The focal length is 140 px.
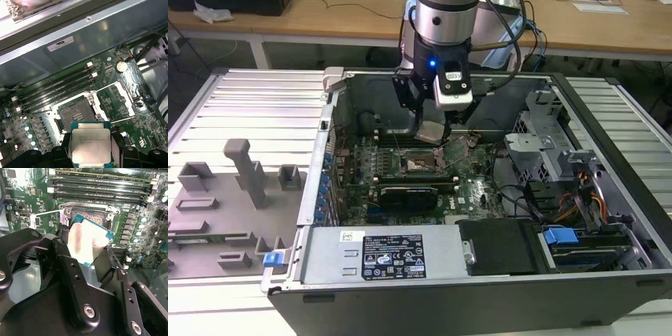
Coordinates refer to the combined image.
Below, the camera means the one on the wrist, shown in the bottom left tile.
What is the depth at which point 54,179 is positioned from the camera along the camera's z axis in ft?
0.649

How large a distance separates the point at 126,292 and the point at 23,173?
212mm

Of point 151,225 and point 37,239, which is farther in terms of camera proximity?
point 151,225

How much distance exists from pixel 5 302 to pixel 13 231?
8.78 inches

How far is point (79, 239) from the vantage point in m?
0.142

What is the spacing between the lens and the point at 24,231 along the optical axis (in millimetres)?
96

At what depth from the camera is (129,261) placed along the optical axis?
0.274 m

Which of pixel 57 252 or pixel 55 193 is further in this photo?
pixel 55 193

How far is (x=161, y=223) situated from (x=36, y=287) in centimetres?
24.6

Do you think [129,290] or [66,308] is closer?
[66,308]

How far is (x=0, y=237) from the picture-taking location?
78mm

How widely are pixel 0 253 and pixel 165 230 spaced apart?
26.8cm

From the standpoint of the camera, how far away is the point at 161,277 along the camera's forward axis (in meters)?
0.255

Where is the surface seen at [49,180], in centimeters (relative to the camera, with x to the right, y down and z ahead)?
(-4.7, -9.8, 18.8)

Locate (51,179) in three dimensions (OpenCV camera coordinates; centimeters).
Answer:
(-4.7, -10.6, 19.7)

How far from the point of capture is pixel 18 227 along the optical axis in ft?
0.810

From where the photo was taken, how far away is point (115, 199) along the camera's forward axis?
0.729ft
